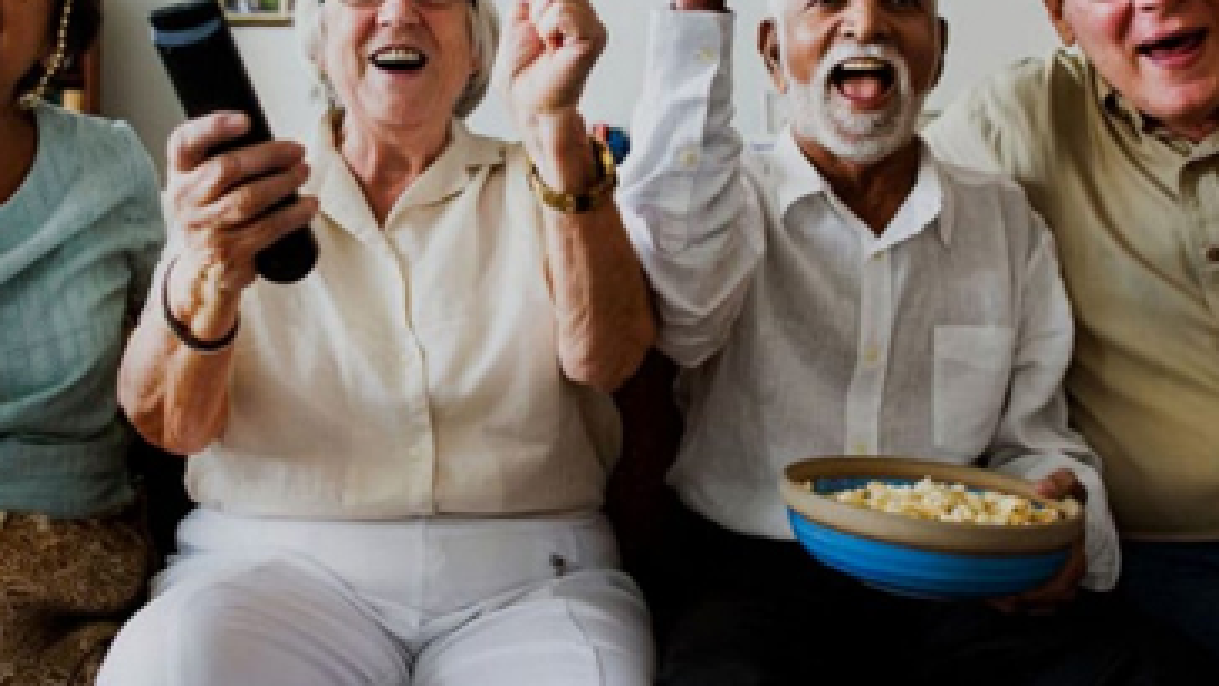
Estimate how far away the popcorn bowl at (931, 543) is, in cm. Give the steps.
Opposite edges: (785, 508), (1082, 541)
Physical size ~ 26.8 cm
Size in pixels = sqrt((1082 - 785)**2 + (541 - 508)**2) = 299 px
Focal length ~ 1260 px
Depth = focal length * physical size / size in pixels = 1260 * 26.8 / 299 = 112.9 cm
